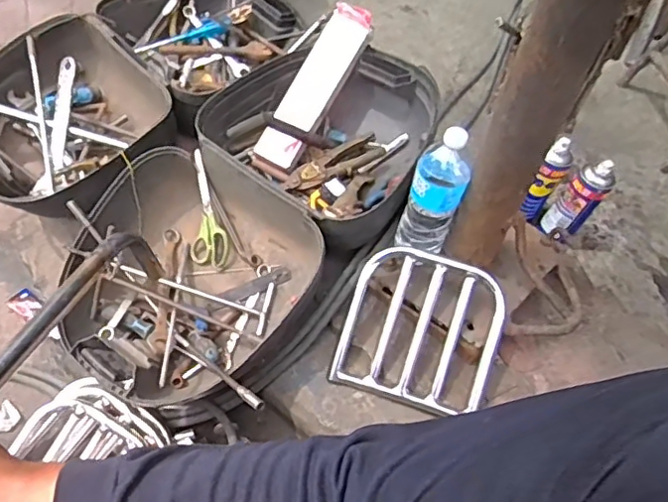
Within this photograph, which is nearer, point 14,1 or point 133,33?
point 133,33

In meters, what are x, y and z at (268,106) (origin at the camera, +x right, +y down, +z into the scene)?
(-0.136, -0.290, 1.212)

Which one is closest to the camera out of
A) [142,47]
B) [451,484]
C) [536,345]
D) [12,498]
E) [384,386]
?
[451,484]

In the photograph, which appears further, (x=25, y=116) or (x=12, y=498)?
(x=25, y=116)

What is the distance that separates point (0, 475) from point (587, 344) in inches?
38.51

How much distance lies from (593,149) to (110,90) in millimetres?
1045

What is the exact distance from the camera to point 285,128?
1108mm

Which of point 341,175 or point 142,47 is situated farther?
point 142,47

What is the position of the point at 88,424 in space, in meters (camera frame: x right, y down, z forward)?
(-0.393, 0.277, 0.885)

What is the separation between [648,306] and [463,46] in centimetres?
78.5

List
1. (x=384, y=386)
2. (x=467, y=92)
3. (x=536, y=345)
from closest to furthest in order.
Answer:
1. (x=384, y=386)
2. (x=536, y=345)
3. (x=467, y=92)

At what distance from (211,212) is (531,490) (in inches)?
33.03

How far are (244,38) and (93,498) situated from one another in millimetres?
1146

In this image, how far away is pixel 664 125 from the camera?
144.2 centimetres

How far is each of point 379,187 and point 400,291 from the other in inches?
10.45

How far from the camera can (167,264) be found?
3.391ft

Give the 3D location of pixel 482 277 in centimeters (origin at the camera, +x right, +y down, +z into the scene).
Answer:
(22.9, 4.4, 93.9)

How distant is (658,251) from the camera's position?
3.959ft

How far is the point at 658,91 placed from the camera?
4.705 ft

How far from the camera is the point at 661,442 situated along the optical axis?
0.222 metres

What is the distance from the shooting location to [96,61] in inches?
48.12

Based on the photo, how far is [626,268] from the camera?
1.169 meters

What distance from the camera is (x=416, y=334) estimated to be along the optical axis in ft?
3.206
